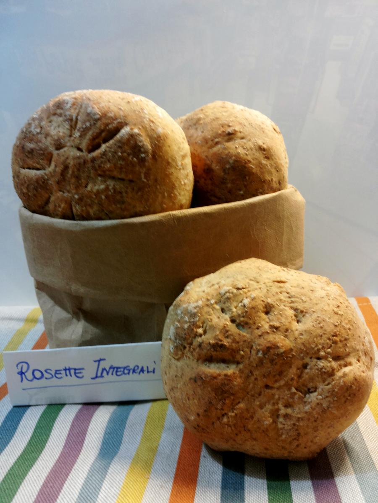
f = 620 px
**Question:** Could you check which is nearer to the camera, the point at (127, 250) or the bread roll seen at (266, 359)? Answer in a sentence.
**Answer:** The bread roll seen at (266, 359) is closest.

**Question:** Say the depth of the folded paper bag rim seen at (162, 246). Answer in a sentence.
**Answer:** I'd estimate 0.352 m.

**Question:** Tell me the distance from the viewpoint to the point at (3, 322). Tell me briefly.
**Answer:** Depth: 0.496 m.

**Question:** Need depth of the round bread loaf seen at (101, 158) from the camera. Tell me briefly.
**Answer:** 0.338 m from the camera.

**Question:** In this photo, does the point at (186, 66) lie less than 0.3 m from the point the shot was taken from?
**Answer:** No.

**Question:** Estimate the true distance between the round bread loaf seen at (101, 158) and the bread roll seen at (266, 359). Tell me briefly.
**Answer:** ~0.138 m

